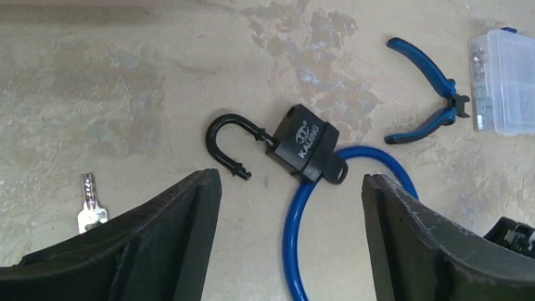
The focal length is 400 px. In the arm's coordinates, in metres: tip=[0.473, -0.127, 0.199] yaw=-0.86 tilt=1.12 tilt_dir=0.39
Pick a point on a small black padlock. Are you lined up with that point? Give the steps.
Small black padlock: pixel (301, 144)
Where the gripper would land if it went straight down: (164, 183)
Error right in the picture: about 0.105 m
Error up in the picture: about 0.035 m
Picture right, in the arm's axes = (cos(yaw), sin(yaw)) = (cos(-0.86), sin(-0.86)) = (0.652, -0.758)
Picture up, in the arm's axes = (-sin(yaw), cos(yaw)) = (0.758, 0.652)
Move = error right * picture right + error up * picture up = 0.105 * (0.652, -0.758) + 0.035 * (0.758, 0.652) = (0.095, -0.057) m
New position = tip + move = (0.473, -0.127) + (0.095, -0.057) = (0.568, -0.184) m
Length of the move = sqrt(0.095^2 + (-0.057)^2) = 0.111 m
Lined up (within 0.02 m)? 0.111 >= 0.02, so no
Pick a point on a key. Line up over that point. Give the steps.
Key: pixel (85, 216)
Where the gripper would land if it went straight down: (164, 183)
Error right in the picture: about -0.051 m
Error up in the picture: about -0.022 m
Picture right, in the arm's axes = (cos(yaw), sin(yaw)) = (cos(-0.86), sin(-0.86)) = (0.652, -0.758)
Picture up, in the arm's axes = (-sin(yaw), cos(yaw)) = (0.758, 0.652)
Move = error right * picture right + error up * picture up = -0.051 * (0.652, -0.758) + (-0.022) * (0.758, 0.652) = (-0.050, 0.024) m
New position = tip + move = (0.473, -0.127) + (-0.050, 0.024) = (0.423, -0.103) m
Length of the move = sqrt((-0.050)^2 + 0.024^2) = 0.055 m
Already lined up (within 0.02 m)? 0.055 >= 0.02, so no
